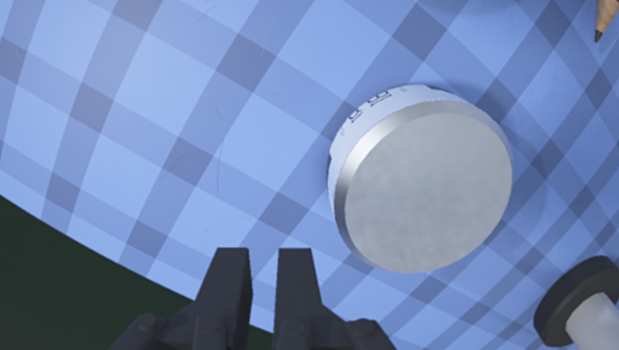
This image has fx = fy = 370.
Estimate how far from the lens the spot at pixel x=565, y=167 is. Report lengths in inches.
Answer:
7.4 in.
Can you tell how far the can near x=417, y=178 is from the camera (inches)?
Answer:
5.6 in.
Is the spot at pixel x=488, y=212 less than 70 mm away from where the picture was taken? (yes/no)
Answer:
No.
